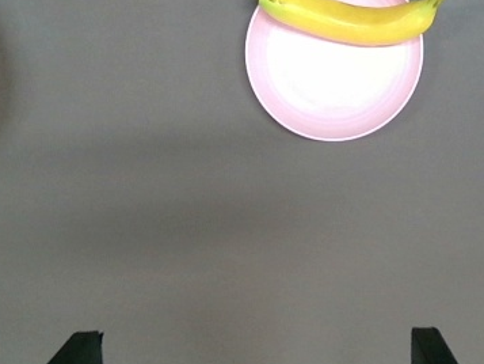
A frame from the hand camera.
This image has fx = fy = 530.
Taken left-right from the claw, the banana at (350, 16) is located 76 mm to the right.
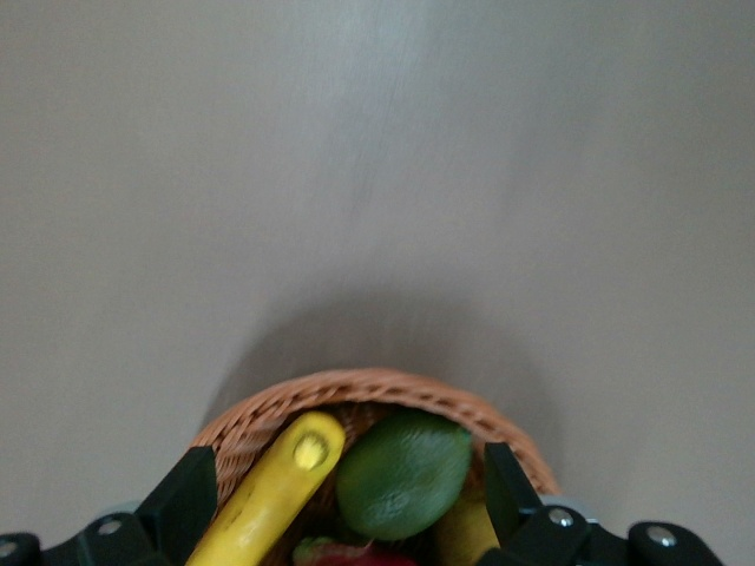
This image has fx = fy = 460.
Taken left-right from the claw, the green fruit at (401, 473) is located 23 mm to the right.
